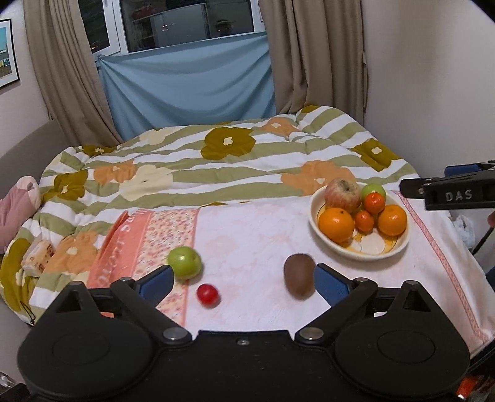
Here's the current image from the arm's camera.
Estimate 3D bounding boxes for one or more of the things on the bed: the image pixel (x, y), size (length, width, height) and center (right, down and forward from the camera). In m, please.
brown oval fruit: [299, 269]; [0.058, 0.042, 0.034]; [0.075, 0.110, 0.312] m

